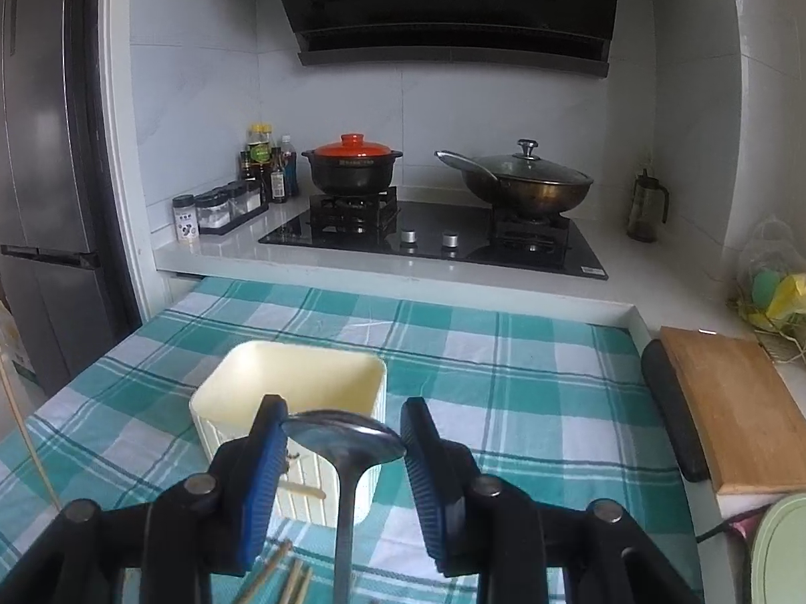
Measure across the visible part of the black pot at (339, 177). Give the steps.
True span ≈ 20.1 cm
Edges: (310, 173), (392, 173)
Span in the image = 392 - 310 = 82 px
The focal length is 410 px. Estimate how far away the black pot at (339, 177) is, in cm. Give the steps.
Depth = focal length × true span / span in the image = 410 × 20.1 / 82 = 100.5 cm
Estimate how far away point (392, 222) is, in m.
1.01
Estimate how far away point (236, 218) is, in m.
1.06
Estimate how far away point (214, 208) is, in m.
0.97
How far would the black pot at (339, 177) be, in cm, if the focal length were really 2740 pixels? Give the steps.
Depth = focal length × true span / span in the image = 2740 × 20.1 / 82 = 671.6 cm
